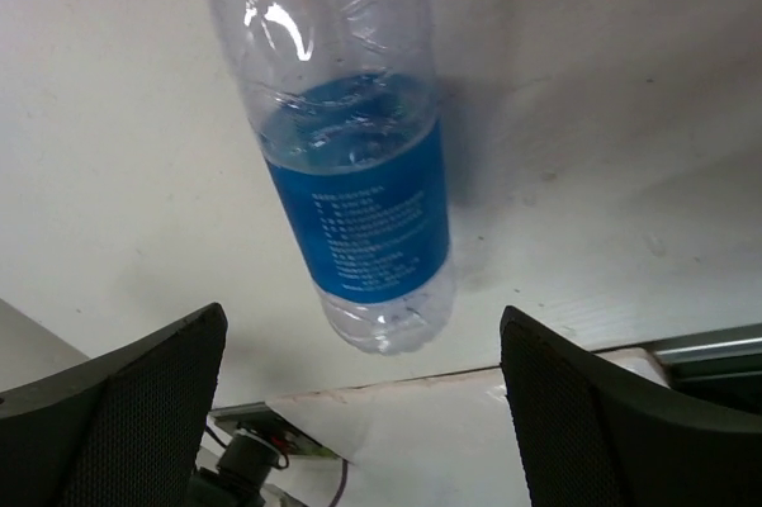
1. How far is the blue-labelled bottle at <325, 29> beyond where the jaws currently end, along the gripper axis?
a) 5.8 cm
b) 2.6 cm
a)
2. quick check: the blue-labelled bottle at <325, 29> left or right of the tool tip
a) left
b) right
a)
